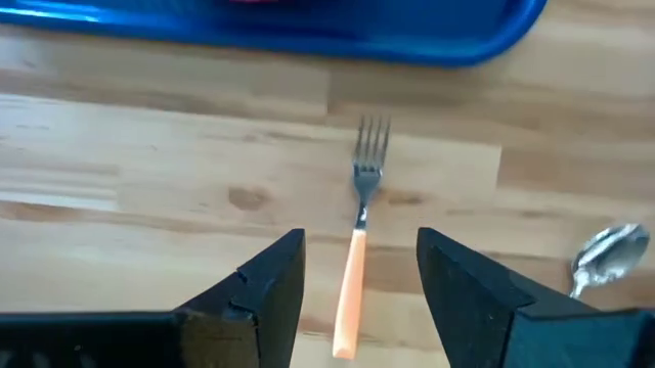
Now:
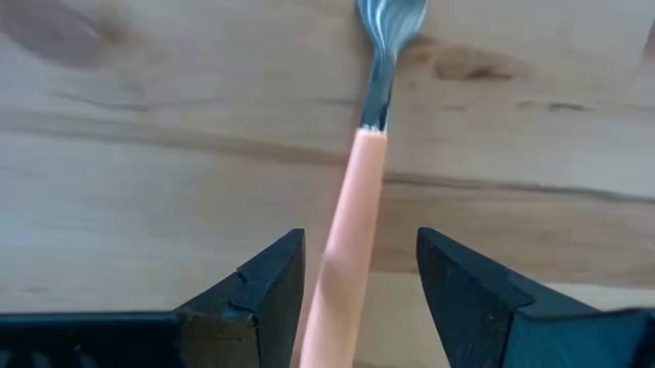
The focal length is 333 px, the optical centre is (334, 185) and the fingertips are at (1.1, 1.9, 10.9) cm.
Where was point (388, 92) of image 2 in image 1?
[366, 213]
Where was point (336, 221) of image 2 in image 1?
[346, 271]
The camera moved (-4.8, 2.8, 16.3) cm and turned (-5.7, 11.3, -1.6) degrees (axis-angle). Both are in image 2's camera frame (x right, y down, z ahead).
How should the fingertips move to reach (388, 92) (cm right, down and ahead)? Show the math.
In image 1: (366, 213)
Lens distortion: small
With the camera's turn undone = (366, 213) rotated by (5.7, -11.3, 1.6) degrees = (300, 180)
Disparity in x = 300 - 388 = -88 px
Pixels from centre = 300 - 334 = -34 px
Depth = (focal length * move right - pixels from centre * move ahead) / disparity = (333 * (-4.8) - (-34) * 16.3) / (-88) = (-1598.4 - (-554.2)) / (-88) = -1044.2 / (-88) = 11.9 cm
Right of the camera = (x - centre x) * depth / focal length = (388 - 334) * 11.9 / 333 = 1.9 cm
Down from the camera = (y - centre y) * depth / focal length = (92 - 185) * 11.9 / 333 = -3.3 cm
From the fingertips = (right, down, depth) - fingertips = (1.9, -3.3, 11.9) - (1.1, 1.9, 10.9) = (0.8, -5.2, 1.0) cm
Would the fingertips close on that exact spot? no
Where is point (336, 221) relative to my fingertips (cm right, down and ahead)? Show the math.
In image 1: (346, 271)
Lens distortion: small
With the camera's turn undone = (346, 271) rotated by (5.7, -11.3, 1.6) degrees = (278, 237)
Disparity in x = 278 - 336 = -58 px
Pixels from centre = 278 - 334 = -56 px
Depth = (focal length * move right - pixels from centre * move ahead) / disparity = (333 * (-4.8) - (-56) * 16.3) / (-58) = (-1598.4 - (-912.8)) / (-58) = -685.6 / (-58) = 11.8 cm
Right of the camera = (x - centre x) * depth / focal length = (336 - 334) * 11.8 / 333 = 0.1 cm
Down from the camera = (y - centre y) * depth / focal length = (221 - 185) * 11.8 / 333 = 1.3 cm
From the fingertips = (right, down, depth) - fingertips = (0.1, 1.3, 11.8) - (1.1, 1.9, 10.9) = (-1.0, -0.6, 0.9) cm
Would the fingertips close on that exact spot? maybe
